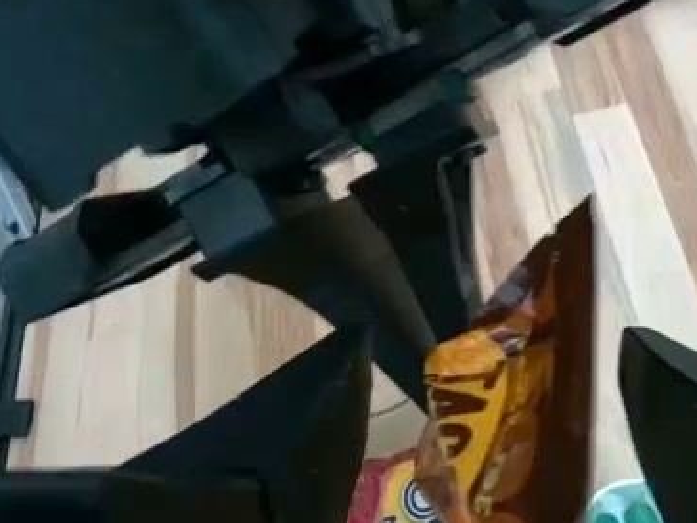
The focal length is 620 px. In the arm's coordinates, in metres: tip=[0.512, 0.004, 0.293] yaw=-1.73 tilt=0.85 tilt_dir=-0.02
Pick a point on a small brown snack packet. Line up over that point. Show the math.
Small brown snack packet: at (475, 435)
Spot straight below the gripper: (511, 393)
Offset right in the picture: about -0.008 m
Offset up in the picture: about -0.007 m
Picture right, in the arm's axes = (cos(yaw), sin(yaw)) = (cos(-1.73), sin(-1.73)) = (-0.159, -0.987)
Picture up, in the arm's axes = (-sin(yaw), cos(yaw)) = (0.987, -0.159)
Move = offset right * picture right + offset up * picture up = -0.008 * (-0.159, -0.987) + (-0.007) * (0.987, -0.159) = (-0.006, 0.009) m
Goal = tip + move = (0.512, 0.004) + (-0.006, 0.009) = (0.506, 0.013) m
Length of the move = sqrt((-0.006)^2 + 0.009^2) = 0.011 m
Lined up already (within 0.02 m)? 0.011 < 0.02, so yes
